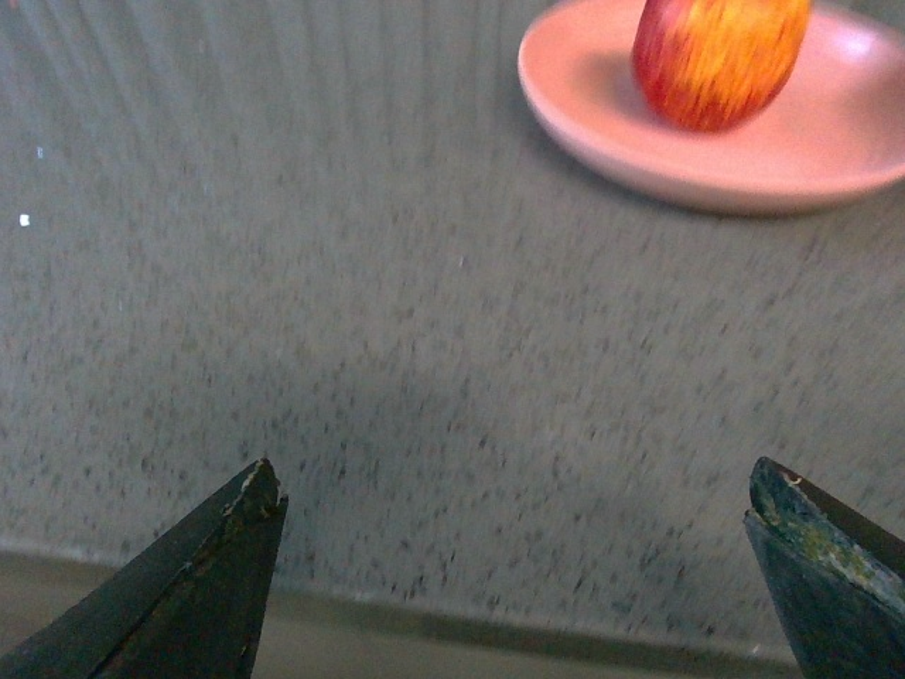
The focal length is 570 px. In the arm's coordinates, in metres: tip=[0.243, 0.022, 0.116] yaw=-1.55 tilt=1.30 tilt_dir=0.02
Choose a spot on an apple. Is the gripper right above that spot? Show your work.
Apple: at (711, 60)
Where the gripper would land: (481, 610)
Offset right in the image ≈ 0.103 m
Offset up in the image ≈ 0.202 m
Image right, in the arm's axes = (cos(yaw), sin(yaw)) = (cos(-1.55), sin(-1.55)) = (0.021, -1.000)
Image up, in the arm's axes = (-sin(yaw), cos(yaw)) = (1.000, 0.021)
Move = offset right · image right + offset up · image up = 0.103 · (0.021, -1.000) + 0.202 · (1.000, 0.021) = (0.204, -0.099) m
Target = tip + move = (0.243, 0.022) + (0.204, -0.099) = (0.447, -0.077) m
Length of the move = √(0.204² + (-0.099)²) = 0.227 m
Lined up (within 0.02 m)? 0.227 ≥ 0.02, so no
